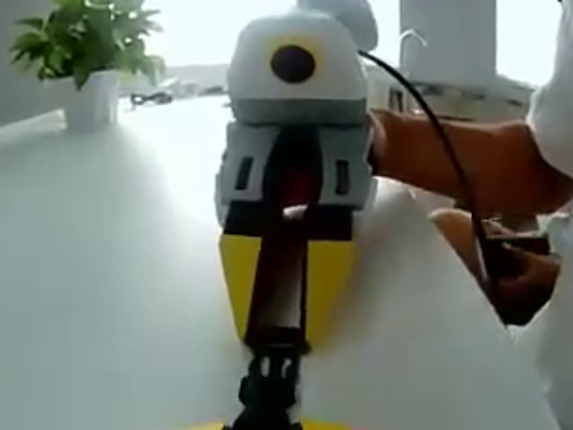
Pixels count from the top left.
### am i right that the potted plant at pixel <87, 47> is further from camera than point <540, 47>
No.

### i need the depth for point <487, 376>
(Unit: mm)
147mm.

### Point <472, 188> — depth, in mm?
336mm.

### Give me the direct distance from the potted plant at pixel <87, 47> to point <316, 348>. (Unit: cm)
77.9cm.

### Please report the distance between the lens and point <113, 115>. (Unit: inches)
33.4in.

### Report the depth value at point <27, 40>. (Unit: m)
0.697m.

